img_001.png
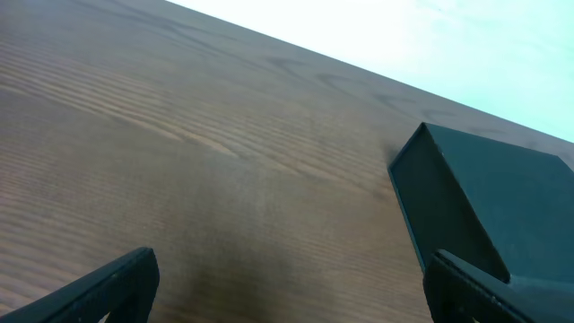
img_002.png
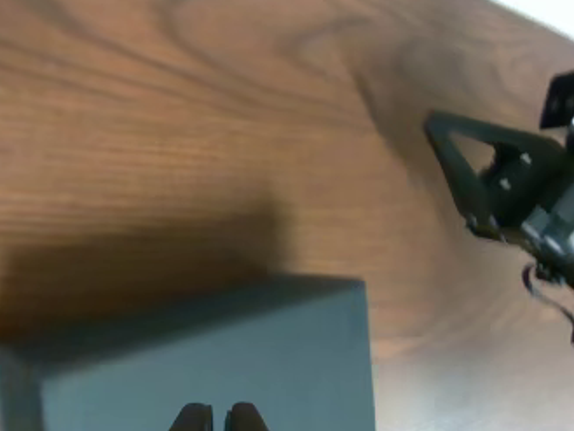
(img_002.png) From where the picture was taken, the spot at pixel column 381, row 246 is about 507 mm away.
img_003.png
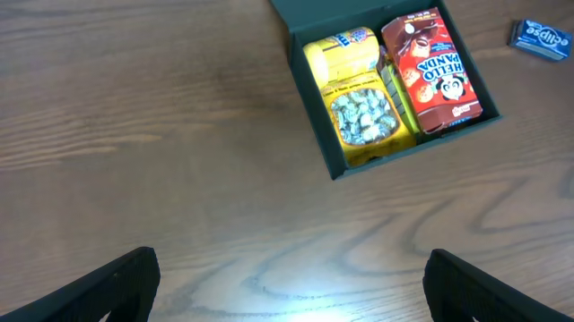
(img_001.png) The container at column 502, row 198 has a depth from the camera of 270 mm.
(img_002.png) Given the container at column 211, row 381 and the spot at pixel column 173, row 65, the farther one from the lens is the spot at pixel column 173, row 65.
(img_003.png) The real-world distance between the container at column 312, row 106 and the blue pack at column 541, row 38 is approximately 356 mm.
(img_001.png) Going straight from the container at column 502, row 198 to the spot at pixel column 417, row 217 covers 81 mm.
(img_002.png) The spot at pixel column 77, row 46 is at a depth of 313 mm.
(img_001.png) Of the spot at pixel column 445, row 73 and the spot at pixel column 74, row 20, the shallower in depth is the spot at pixel column 74, row 20.
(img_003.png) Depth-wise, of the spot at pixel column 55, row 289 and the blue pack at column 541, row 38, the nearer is the spot at pixel column 55, row 289.
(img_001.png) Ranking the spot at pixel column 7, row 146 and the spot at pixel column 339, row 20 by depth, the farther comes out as the spot at pixel column 339, row 20.
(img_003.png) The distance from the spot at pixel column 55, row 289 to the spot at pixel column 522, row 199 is 626 mm.
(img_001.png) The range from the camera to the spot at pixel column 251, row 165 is 317 mm.
